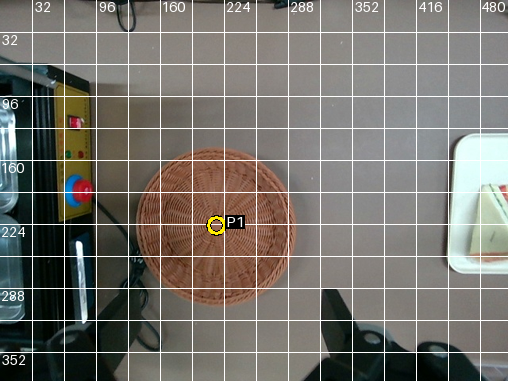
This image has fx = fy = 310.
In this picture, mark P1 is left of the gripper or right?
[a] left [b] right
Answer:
[a]
